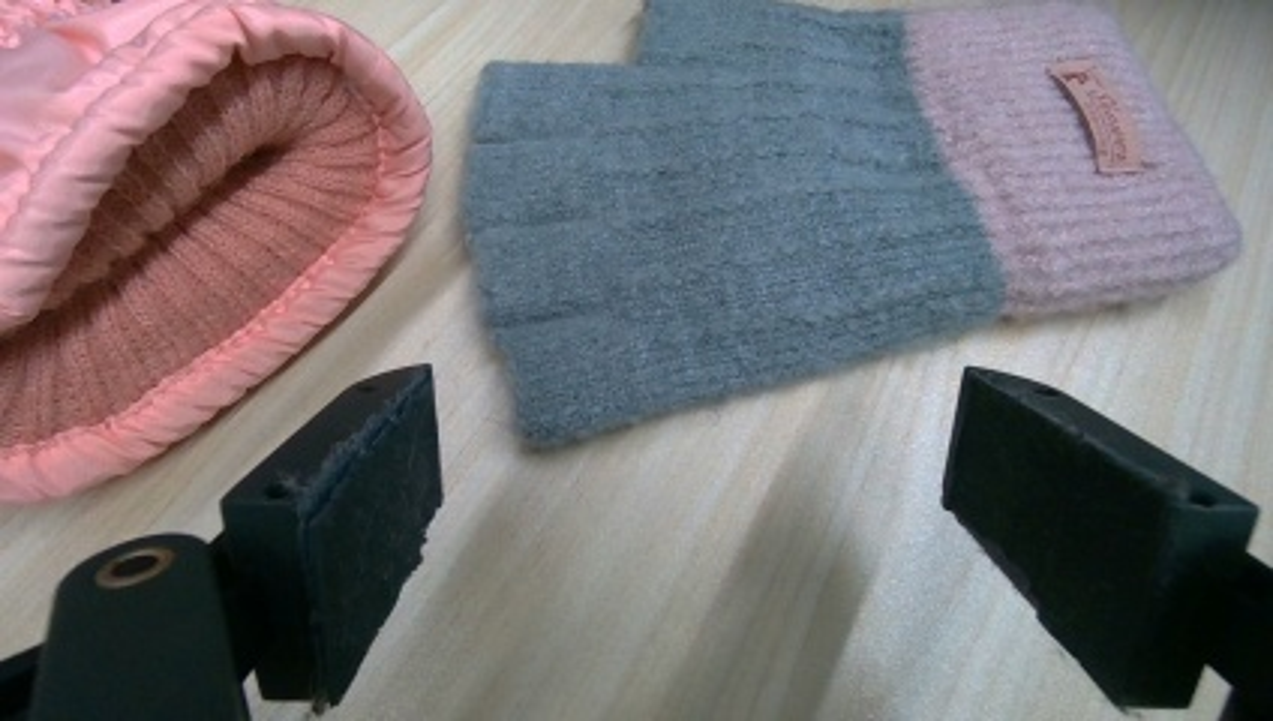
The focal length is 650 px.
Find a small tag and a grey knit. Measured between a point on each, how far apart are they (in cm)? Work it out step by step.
Small tag: pixel (1097, 100), depth ~ 15.5 cm
Grey knit: pixel (728, 238), depth ~ 13.7 cm
Difference in the image plane ~ 9.8 cm
Depth difference = 15.5 - 13.7 = 1.8 cm
Distance = sqrt(difference in the image plane**2 + depth difference**2) = sqrt(9.8**2 + 1.8**2) = 10.0 cm
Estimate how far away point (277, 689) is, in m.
0.064
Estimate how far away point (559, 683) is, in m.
0.107
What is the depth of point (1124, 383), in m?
0.135
